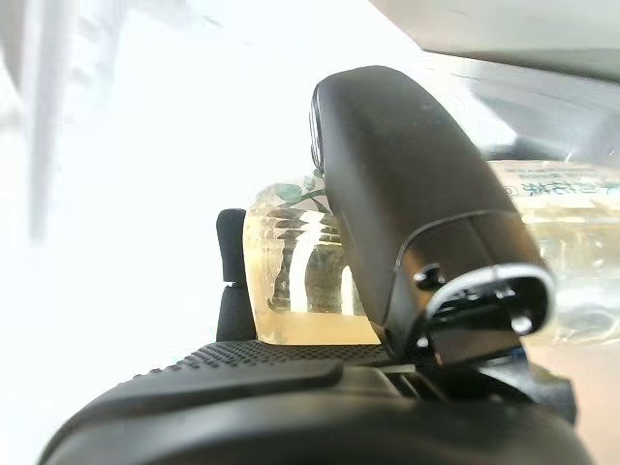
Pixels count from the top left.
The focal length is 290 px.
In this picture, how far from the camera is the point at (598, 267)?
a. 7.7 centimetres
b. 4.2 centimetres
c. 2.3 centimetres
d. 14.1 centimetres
a
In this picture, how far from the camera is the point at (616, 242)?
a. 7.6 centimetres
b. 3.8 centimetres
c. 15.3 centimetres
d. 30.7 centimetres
a
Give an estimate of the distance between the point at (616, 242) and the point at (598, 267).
0.8 centimetres.
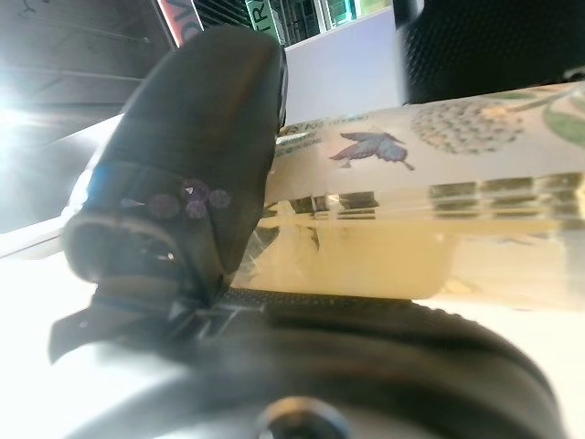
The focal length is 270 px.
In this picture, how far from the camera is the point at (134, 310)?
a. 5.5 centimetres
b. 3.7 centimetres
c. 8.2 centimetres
a
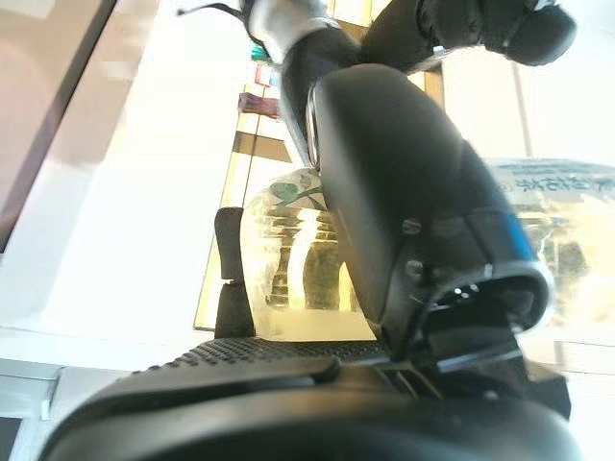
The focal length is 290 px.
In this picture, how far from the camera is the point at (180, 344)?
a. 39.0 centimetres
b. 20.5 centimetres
b
